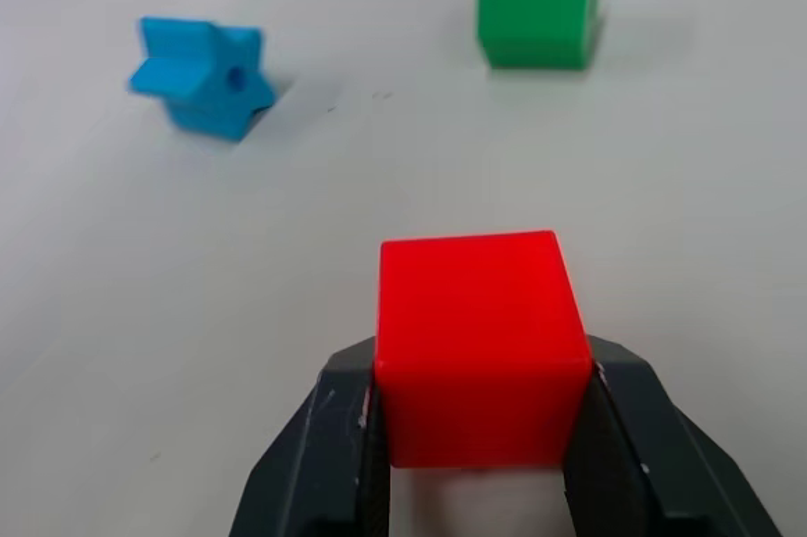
If my eyes are on the red block at (x=482, y=368) and I'm where the camera is, should I glance left or right to spot the blue block at (x=202, y=64)?
Answer: left
If the column index for the red block at (x=482, y=368) were accidentally copied from the blue block at (x=202, y=64), would it be too small or too large, with columns numbered left to right?
Answer: too small
If a ripple spread out evenly in all directions from the camera, which object would it pass first, the blue block at (x=202, y=64) or the red block at (x=482, y=368)?
Answer: the red block
Would a depth camera at this viewpoint give the blue block at (x=202, y=64) a greater depth reading than the red block at (x=482, y=368)?
Answer: yes
